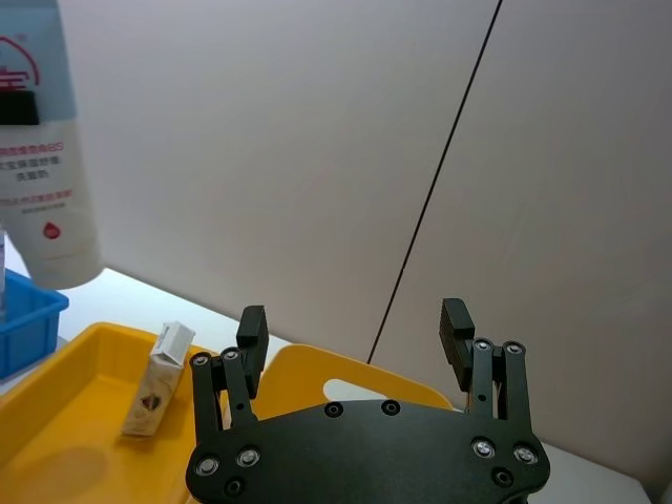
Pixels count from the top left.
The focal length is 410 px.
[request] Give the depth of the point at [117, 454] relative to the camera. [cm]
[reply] 40.6 centimetres
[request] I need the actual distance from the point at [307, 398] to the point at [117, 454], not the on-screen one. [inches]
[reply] 8.0 inches
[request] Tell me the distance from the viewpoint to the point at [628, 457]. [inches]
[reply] 24.6 inches
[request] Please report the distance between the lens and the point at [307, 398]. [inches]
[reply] 19.2 inches
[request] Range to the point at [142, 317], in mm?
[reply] 616 millimetres
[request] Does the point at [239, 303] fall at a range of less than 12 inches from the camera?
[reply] no
